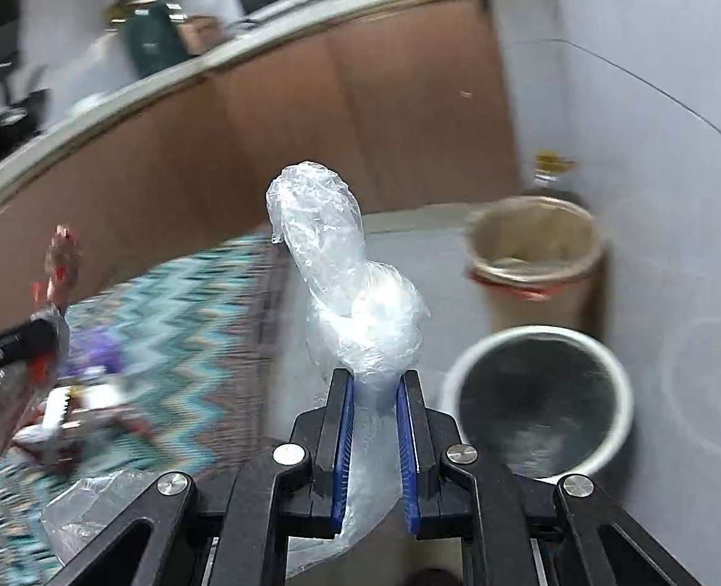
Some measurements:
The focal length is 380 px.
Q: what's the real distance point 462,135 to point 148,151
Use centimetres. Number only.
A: 89.4
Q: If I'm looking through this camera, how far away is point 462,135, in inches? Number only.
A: 39.8
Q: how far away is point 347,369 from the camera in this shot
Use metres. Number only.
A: 0.117
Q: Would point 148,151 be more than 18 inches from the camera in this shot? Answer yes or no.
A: Yes
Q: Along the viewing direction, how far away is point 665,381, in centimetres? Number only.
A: 31.7
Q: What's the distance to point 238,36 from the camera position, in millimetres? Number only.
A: 1226
